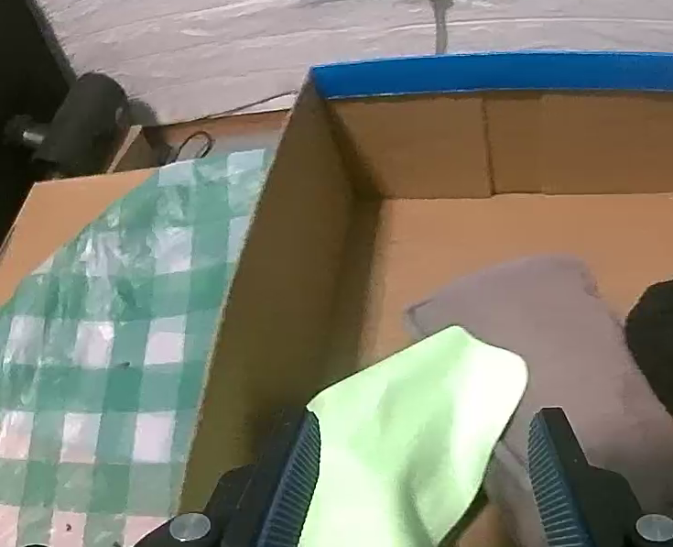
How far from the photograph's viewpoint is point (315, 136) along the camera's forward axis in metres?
0.307

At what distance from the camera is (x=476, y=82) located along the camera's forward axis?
0.285 m

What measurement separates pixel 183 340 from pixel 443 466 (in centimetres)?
20.3

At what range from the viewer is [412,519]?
219 millimetres

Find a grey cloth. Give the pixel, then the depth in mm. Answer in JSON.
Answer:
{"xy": [561, 326], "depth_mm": 250}

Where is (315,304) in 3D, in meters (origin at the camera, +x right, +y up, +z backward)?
(-0.012, -0.017, -0.307)

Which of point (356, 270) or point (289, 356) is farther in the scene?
point (356, 270)

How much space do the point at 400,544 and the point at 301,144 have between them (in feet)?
0.657

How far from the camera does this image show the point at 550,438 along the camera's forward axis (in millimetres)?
100

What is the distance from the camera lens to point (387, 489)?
22.0cm

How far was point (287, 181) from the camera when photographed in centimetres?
27.7

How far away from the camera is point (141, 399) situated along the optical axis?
0.348 metres

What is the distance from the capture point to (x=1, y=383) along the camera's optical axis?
355 mm

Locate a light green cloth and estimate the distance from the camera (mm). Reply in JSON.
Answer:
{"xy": [415, 482], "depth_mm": 228}

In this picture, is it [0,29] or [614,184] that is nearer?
[614,184]

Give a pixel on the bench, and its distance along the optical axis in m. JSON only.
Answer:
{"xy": [58, 354], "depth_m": 0.373}

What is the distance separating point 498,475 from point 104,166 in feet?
2.960

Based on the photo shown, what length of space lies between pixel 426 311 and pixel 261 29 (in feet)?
2.459

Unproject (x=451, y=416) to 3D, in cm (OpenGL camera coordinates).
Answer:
(5.2, -6.6, -24.8)

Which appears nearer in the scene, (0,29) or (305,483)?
(305,483)
